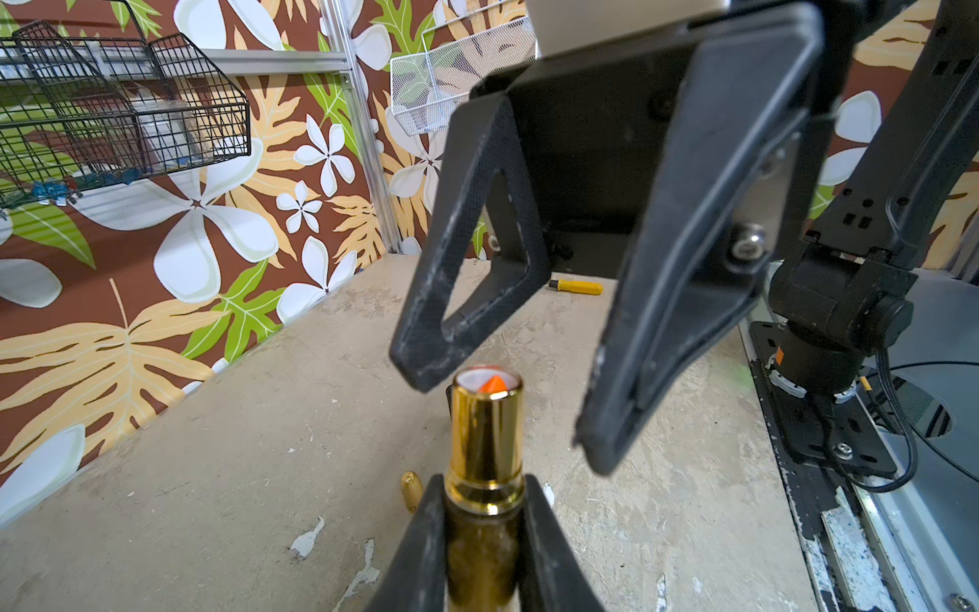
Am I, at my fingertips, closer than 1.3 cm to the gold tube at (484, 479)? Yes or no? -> no
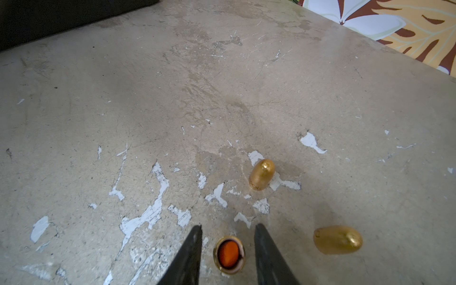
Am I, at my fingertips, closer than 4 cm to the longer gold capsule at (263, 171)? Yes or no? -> no
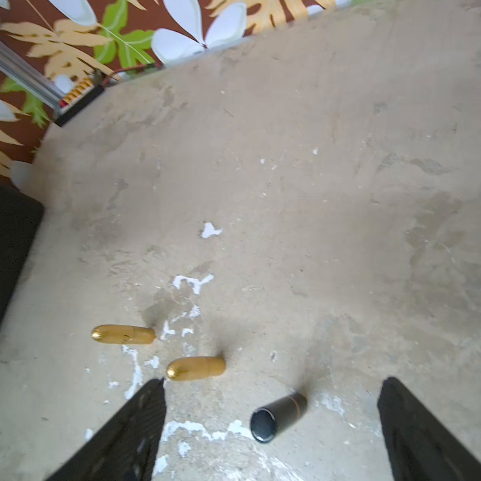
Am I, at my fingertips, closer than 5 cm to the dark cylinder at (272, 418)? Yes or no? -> no
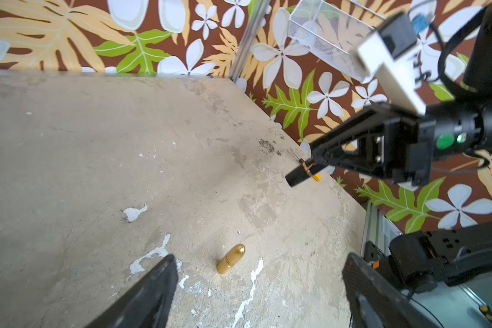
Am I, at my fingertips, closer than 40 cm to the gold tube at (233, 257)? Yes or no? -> yes
